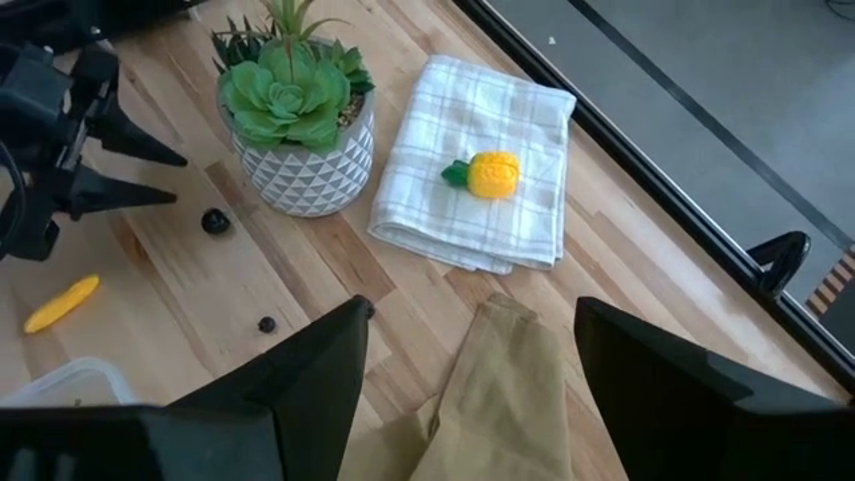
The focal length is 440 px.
Figure out if the end effector must move up or down in its own image frame to point at the folded cloth near (x=470, y=118).
Up.

tcp to the folded cloth near (x=470, y=118) along the approach axis, how far
About 43.5 centimetres.

